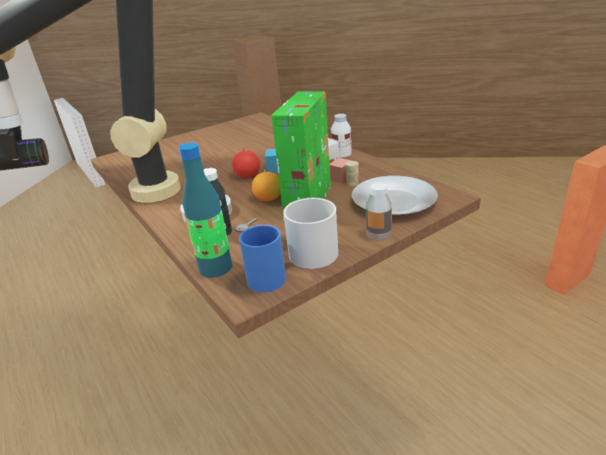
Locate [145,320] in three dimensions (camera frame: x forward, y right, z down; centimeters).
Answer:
(209.7, -73.0, 43.1)

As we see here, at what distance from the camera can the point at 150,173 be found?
1041 millimetres

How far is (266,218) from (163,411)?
1.082 m

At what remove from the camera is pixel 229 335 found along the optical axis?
1.968 metres

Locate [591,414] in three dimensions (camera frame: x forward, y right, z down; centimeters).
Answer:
(149.8, 97.3, 62.8)

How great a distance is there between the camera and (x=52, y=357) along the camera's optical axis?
1.944m

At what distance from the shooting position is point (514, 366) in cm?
169.1

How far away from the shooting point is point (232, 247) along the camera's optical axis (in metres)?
0.864

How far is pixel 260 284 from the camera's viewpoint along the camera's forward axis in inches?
28.75

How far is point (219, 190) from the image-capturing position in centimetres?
85.5

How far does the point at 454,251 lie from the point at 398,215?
1.570 metres

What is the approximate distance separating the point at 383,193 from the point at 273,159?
408mm

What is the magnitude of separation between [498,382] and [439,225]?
1.034 metres

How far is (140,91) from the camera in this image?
3.095ft

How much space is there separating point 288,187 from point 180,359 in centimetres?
125.6

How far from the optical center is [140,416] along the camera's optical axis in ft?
5.406

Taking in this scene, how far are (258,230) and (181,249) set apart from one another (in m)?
0.204

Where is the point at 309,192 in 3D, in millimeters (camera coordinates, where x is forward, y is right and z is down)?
(885, 12, -70)
